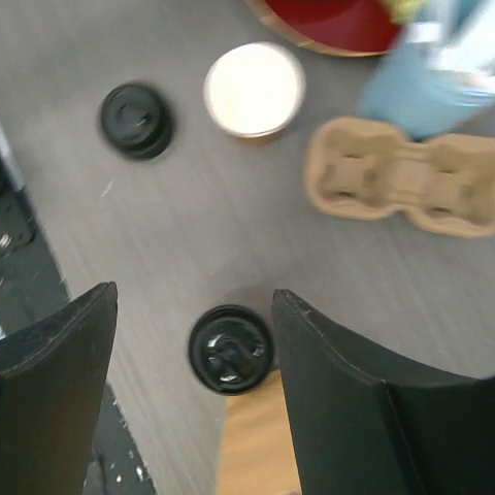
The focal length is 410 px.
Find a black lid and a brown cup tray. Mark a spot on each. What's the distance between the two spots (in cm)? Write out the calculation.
Black lid: pixel (135, 116), depth ≈ 46.9 cm
Brown cup tray: pixel (454, 183), depth ≈ 45.6 cm
Offset across the image ≈ 37.3 cm
Depth offset = 46.9 − 45.6 = 1.3 cm
Straight-line distance = √(offset across the image² + depth offset²) = √(37.3² + 1.3²) = 37.3 cm
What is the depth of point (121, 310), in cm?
50.6
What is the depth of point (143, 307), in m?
0.50
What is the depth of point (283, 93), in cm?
38.9
